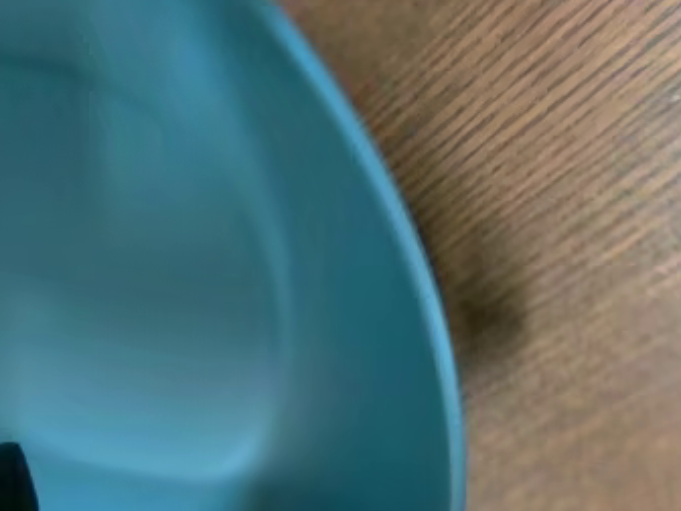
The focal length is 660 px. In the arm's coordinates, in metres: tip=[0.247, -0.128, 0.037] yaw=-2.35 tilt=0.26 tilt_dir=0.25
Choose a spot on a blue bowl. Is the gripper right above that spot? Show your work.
Blue bowl: at (61, 248)
Spot straight below the gripper: (397, 339)
Offset right in the image ≈ -0.079 m
Offset up in the image ≈ 0.015 m
Image right, in the arm's axes = (cos(yaw), sin(yaw)) = (cos(-2.35), sin(-2.35)) = (-0.703, -0.711)
Image up, in the arm's axes = (-sin(yaw), cos(yaw)) = (0.711, -0.703)
Move = offset right × image right + offset up × image up = -0.079 × (-0.703, -0.711) + 0.015 × (0.711, -0.703) = (0.066, 0.046) m
Target = tip + move = (0.247, -0.128) + (0.066, 0.046) = (0.313, -0.082) m
Length of the move = √(0.066² + 0.046²) = 0.080 m
Lined up (within 0.02 m)? 0.080 ≥ 0.02, so no
